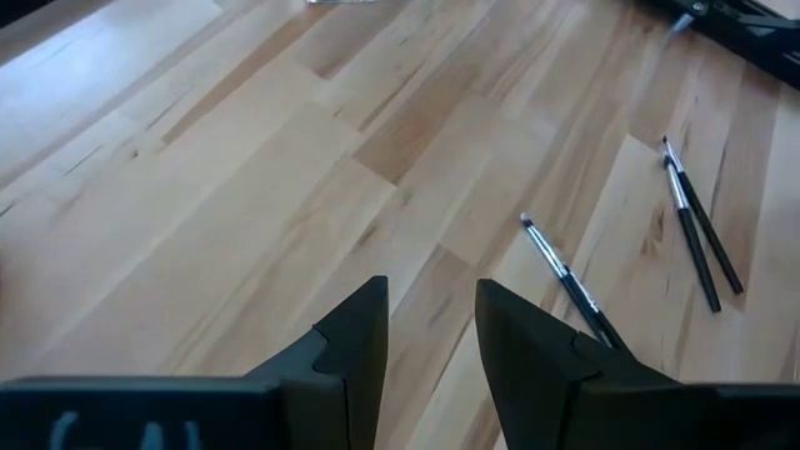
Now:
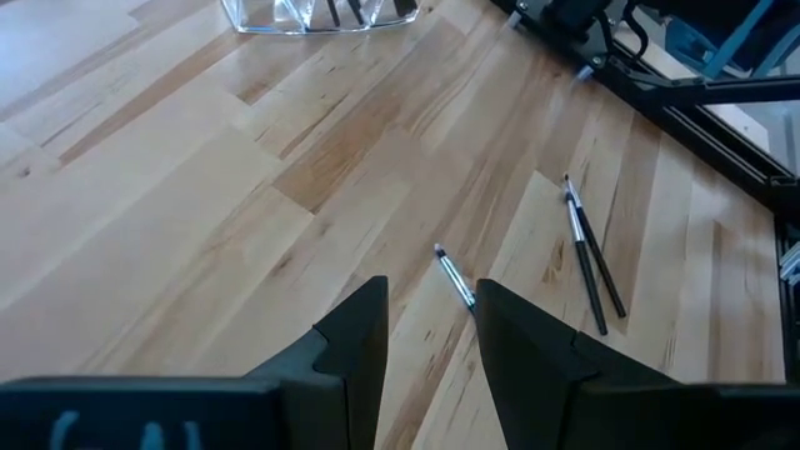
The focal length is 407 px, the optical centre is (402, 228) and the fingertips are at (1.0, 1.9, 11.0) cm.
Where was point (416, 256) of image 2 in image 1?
[502, 226]
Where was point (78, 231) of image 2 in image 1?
[179, 207]
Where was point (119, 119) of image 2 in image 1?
[210, 100]
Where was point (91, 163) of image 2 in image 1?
[188, 142]
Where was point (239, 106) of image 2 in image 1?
[317, 82]
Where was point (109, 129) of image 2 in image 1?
[203, 110]
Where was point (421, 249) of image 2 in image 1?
[507, 218]
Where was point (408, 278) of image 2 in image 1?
[494, 248]
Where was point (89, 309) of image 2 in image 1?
[193, 279]
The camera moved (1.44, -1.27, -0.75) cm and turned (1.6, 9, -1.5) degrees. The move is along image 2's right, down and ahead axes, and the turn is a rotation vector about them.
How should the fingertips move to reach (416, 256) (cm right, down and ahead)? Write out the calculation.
In image 1: (502, 226)
Lens distortion: small
With the camera's turn undone = (502, 226) rotated by (-1.6, -9, 1.5) degrees = (436, 239)
Shift in x = 436 − 416 = 20 px
Pixels from centre = 436 − 402 = 34 px
Depth = (focal length × move right − pixels from centre × move ahead) ÷ shift = (407 × 1.44 − 34 × (-0.75)) ÷ 20 = (586.08 − (-25.5)) ÷ 20 = 611.58 ÷ 20 = 30.6 cm
Right of the camera = (x − centre x) × depth ÷ focal length = (416 − 402) × 30.6 ÷ 407 = 1.1 cm
Down from the camera = (y − centre y) × depth ÷ focal length = (256 − 228) × 30.6 ÷ 407 = 2.1 cm
From the fingertips = (right, down, depth) − fingertips = (1.1, 2.1, 30.6) − (1.0, 1.9, 11.0) = (0.1, 0.2, 19.6) cm
Between the fingers? no
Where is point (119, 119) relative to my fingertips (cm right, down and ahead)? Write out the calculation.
In image 1: (210, 100)
Lens distortion: small
With the camera's turn undone = (210, 100) rotated by (-1.6, -9, 1.5) degrees = (131, 95)
Shift in y = 95 − 119 = -24 px
Pixels from centre = 95 − 228 = -133 px
Depth = (focal length × move down − pixels from centre × move ahead) ÷ shift = (407 × (-1.27) − (-133) × (-0.75)) ÷ (-24) = (-516.89 − 99.75) ÷ (-24) = -616.64 ÷ (-24) = 25.7 cm
Right of the camera ≈ -18.2 cm
Down from the camera ≈ -7.0 cm
From the fingertips = (right, down, depth) − fingertips = (-18.2, -7.0, 25.7) − (1.0, 1.9, 11.0) = (-19.2, -8.9, 14.7) cm
Between the fingers? no
